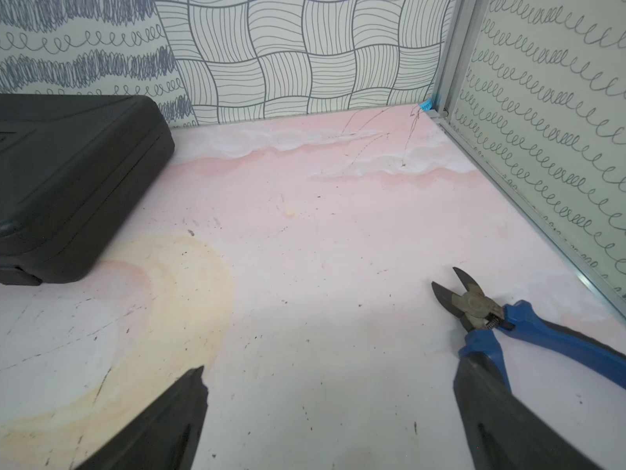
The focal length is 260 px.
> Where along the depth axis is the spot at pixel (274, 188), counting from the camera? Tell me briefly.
The spot at pixel (274, 188) appears at a camera distance of 11.1 in.
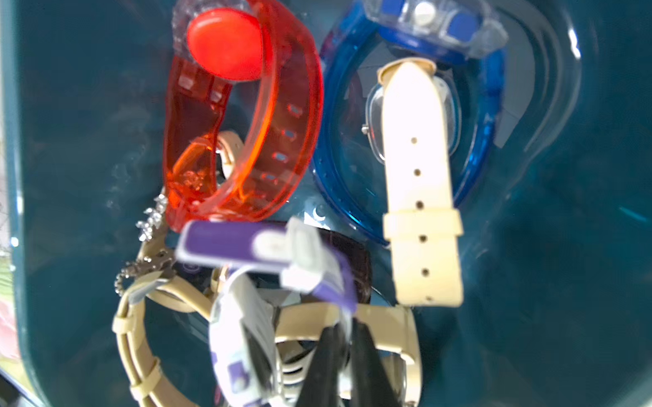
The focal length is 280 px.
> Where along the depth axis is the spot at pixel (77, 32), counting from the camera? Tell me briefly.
The spot at pixel (77, 32) appears at a camera distance of 3.1 in.
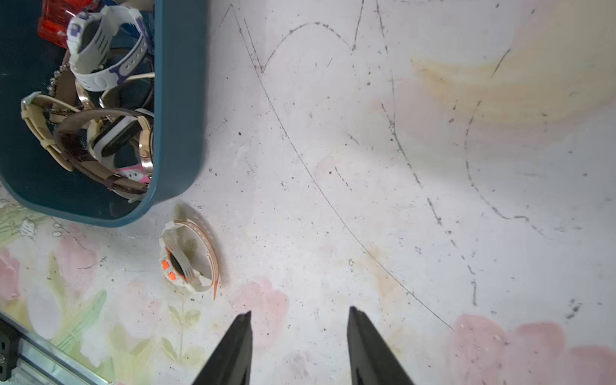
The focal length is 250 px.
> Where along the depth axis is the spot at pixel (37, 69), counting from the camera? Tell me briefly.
The spot at pixel (37, 69) appears at a camera distance of 8.1 in.
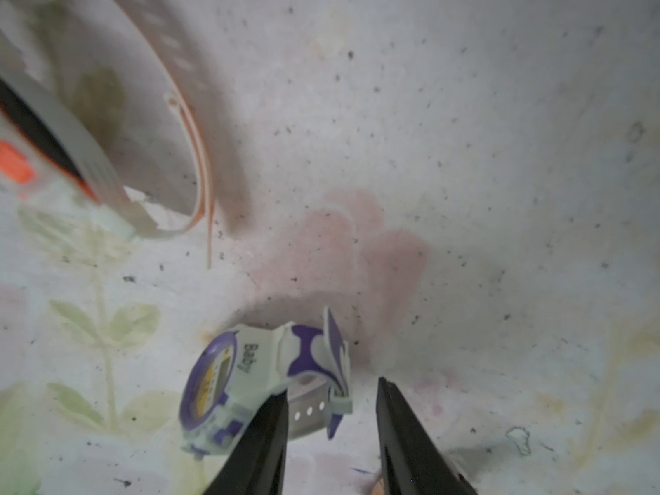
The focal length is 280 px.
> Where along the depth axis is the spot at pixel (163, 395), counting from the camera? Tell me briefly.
The spot at pixel (163, 395) appears at a camera distance of 4.4 in.
